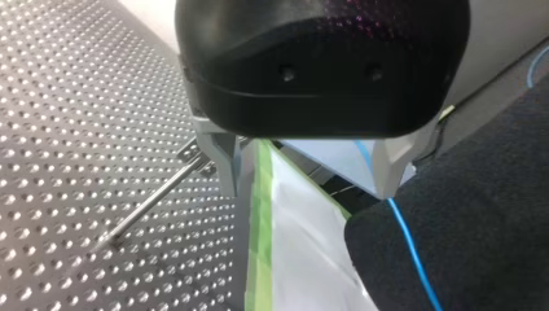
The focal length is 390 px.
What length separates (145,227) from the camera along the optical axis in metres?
0.367

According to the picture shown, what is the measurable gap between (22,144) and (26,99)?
0.059m

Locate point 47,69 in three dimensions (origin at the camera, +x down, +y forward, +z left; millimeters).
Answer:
(-100, 401, 235)

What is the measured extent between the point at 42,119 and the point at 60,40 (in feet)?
0.481

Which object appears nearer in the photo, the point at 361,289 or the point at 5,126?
the point at 5,126

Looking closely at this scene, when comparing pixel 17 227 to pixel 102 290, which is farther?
pixel 102 290

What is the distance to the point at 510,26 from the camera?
3.602ft

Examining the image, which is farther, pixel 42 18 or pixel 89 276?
pixel 42 18

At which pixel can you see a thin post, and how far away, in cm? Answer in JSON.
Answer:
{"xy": [148, 206], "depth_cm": 31.2}

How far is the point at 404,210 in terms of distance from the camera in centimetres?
80.8

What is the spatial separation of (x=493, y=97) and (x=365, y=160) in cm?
44.7

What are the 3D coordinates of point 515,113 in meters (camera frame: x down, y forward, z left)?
(-0.108, 0.782, -0.469)

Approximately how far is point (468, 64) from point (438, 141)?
0.239 metres

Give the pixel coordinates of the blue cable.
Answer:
[409, 241]

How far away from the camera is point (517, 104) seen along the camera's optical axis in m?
0.795

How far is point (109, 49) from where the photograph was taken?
52.7 cm

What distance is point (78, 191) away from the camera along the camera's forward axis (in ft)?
1.089

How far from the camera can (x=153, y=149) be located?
0.456m

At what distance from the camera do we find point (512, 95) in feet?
3.520
